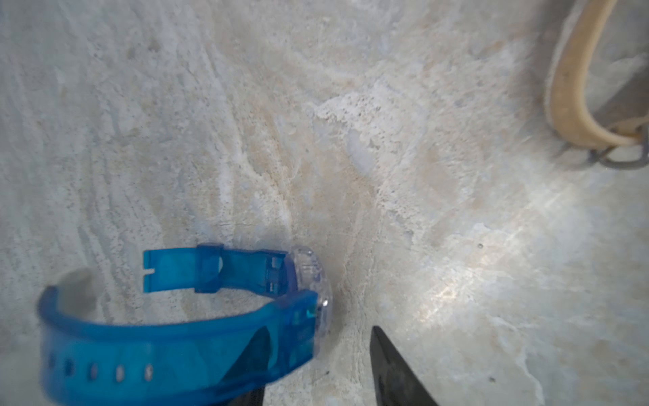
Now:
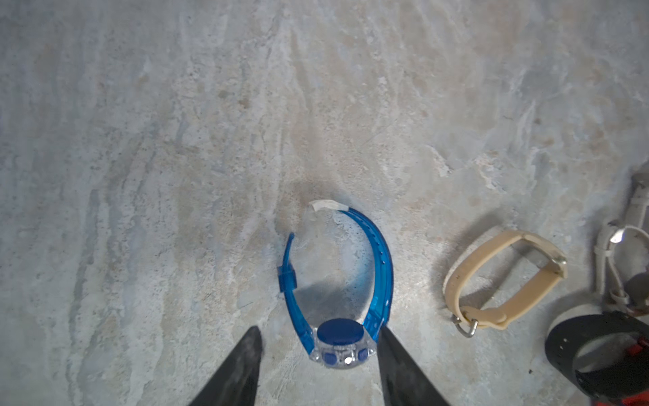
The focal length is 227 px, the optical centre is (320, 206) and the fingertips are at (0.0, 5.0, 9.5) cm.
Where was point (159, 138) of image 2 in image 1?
[102, 141]
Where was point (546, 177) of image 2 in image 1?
out of view
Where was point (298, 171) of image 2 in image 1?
[245, 83]
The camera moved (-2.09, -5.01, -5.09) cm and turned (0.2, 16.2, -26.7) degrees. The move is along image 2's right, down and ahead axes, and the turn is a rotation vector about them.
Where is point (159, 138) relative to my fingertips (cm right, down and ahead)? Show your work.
Same point in image 1: (102, 141)
Lens distortion: small
With the camera's turn undone = (102, 141) rotated by (-0.2, -16.2, 26.7) degrees = (17, -27)
Disparity in y = -27 - 138 = -165 px
Pixels from centre = -27 - 206 = -233 px
Depth = (focal length * move down - pixels from centre * move ahead) / disparity = (227 * (-5.01) - (-233) * (-5.09)) / (-165) = (-1137.27 - 1185.97) / (-165) = -2323.24 / (-165) = 14.1 cm
Right of the camera ≈ -10.0 cm
Down from the camera ≈ -4.0 cm
Offset = (right, down, depth) - fingertips = (-10.0, -4.0, 14.1) - (0.0, 5.0, 9.5) = (-10.0, -9.0, 4.6) cm
Would the fingertips close on that exact spot? no
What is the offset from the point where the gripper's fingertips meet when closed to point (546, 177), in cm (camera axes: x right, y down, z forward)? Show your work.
Same point in image 1: out of view, so can't triangulate
Estimated depth ≈ 16.9 cm
Right of the camera = (x - centre x) * depth / focal length = (546 - 320) * 16.9 / 227 = 16.8 cm
Down from the camera = (y - centre y) * depth / focal length = (177 - 206) * 16.9 / 227 = -2.2 cm
Offset = (right, down, depth) - fingertips = (16.8, -2.2, 16.9) - (0.0, 5.0, 9.5) = (16.8, -7.2, 7.4) cm
Would the fingertips close on that exact spot? no
